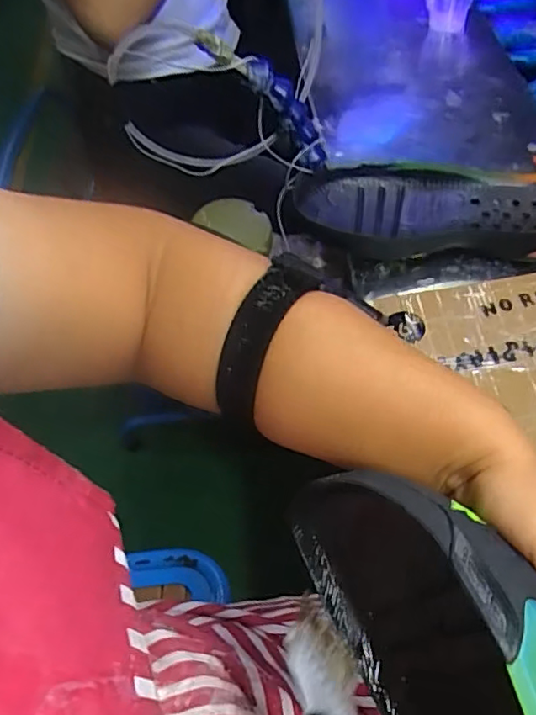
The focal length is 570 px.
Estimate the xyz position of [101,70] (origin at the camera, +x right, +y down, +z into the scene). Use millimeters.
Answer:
(-201, -353, 809)

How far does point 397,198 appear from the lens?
1.742 ft

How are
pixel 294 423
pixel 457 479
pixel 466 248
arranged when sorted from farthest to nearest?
pixel 466 248 > pixel 294 423 > pixel 457 479

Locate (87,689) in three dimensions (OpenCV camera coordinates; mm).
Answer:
(-52, 98, 163)

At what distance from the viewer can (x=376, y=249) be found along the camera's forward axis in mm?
493

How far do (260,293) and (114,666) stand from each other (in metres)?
0.162

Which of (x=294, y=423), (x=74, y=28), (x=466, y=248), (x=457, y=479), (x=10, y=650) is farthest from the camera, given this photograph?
(x=74, y=28)

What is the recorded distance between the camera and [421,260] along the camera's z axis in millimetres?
496

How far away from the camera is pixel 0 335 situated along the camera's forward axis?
0.784ft

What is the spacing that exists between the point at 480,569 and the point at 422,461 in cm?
5.9

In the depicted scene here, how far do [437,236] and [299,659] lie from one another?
1.221 feet

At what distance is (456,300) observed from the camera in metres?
0.453

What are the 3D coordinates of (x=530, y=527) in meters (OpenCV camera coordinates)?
(0.097, 0.063, 0.192)

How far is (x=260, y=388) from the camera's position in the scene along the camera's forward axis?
0.264m

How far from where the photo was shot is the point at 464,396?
0.235 metres

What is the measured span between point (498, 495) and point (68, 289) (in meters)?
0.188

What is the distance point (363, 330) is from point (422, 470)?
70mm

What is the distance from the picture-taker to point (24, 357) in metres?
0.251

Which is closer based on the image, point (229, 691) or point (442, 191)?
point (229, 691)

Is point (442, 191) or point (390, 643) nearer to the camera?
point (390, 643)

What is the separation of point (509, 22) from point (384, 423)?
0.830 metres

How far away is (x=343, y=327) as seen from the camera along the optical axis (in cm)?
26.2
